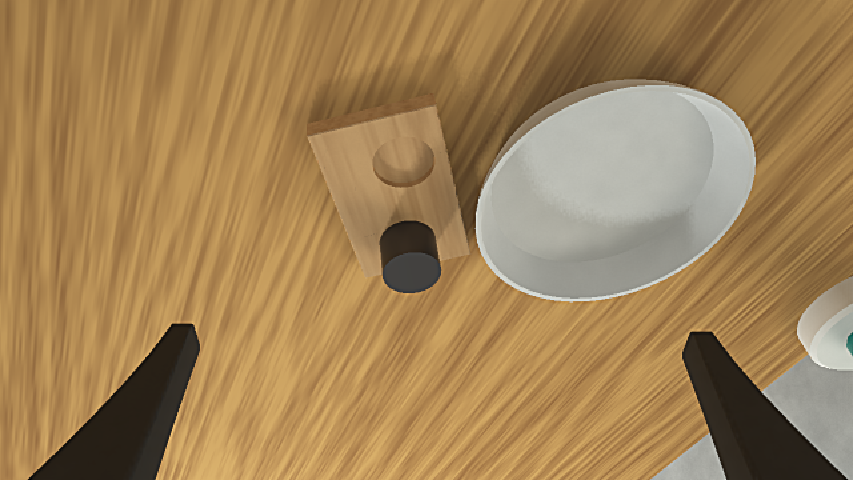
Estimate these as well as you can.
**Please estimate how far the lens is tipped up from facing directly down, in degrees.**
44°.

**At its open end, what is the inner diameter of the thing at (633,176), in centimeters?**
13.4 cm.

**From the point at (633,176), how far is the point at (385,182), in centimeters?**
13.0 cm.

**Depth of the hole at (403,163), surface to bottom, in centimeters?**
0.4 cm.

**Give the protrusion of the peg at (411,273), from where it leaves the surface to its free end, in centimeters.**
2.3 cm.

